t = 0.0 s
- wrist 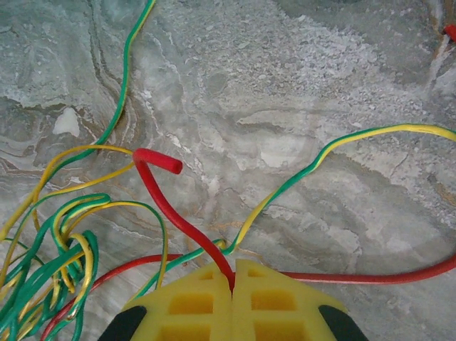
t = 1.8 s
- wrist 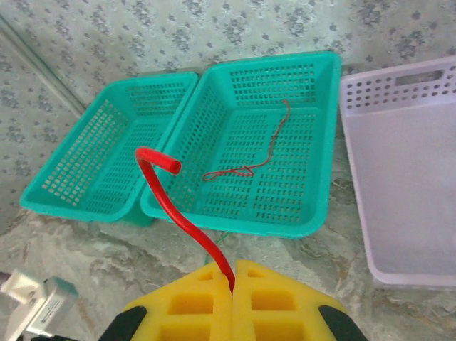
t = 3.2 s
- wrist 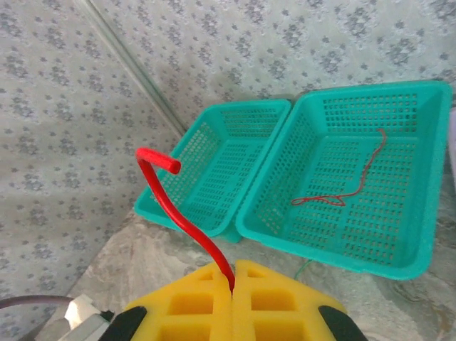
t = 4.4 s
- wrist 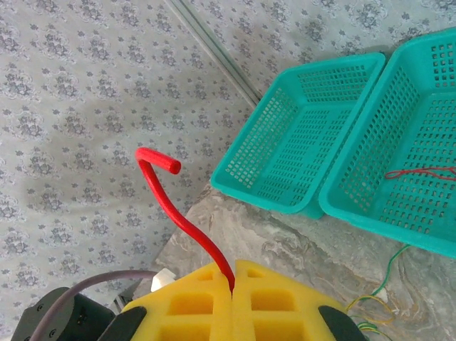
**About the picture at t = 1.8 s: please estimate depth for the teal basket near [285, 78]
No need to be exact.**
535 mm

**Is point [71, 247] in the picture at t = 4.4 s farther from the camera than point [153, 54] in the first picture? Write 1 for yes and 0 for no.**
1

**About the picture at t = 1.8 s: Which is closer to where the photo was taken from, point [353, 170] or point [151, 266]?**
point [353, 170]

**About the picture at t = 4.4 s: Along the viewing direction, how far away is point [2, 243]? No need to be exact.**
597 mm

